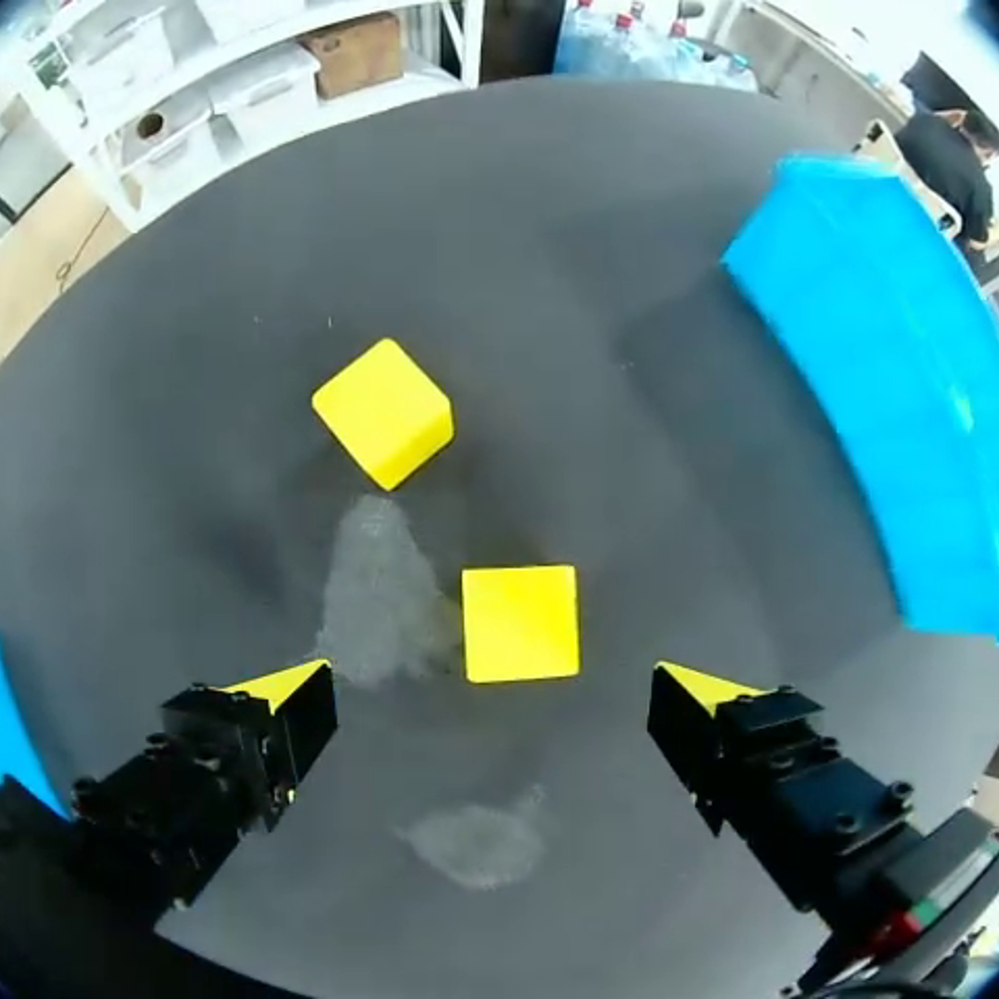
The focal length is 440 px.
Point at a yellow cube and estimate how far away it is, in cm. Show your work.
Pixel: (523, 621)
Endpoints: (462, 627), (578, 621)
Size in pixels = √((578 - 462)² + (627 - 621)²) = 116 px
True size ≈ 3.1 cm
Distance = focal length · true size / size in pixels = 440 · 3.1 / 116 = 11.8 cm
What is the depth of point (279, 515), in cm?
14.1
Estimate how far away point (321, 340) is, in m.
0.15
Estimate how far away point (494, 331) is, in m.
0.15
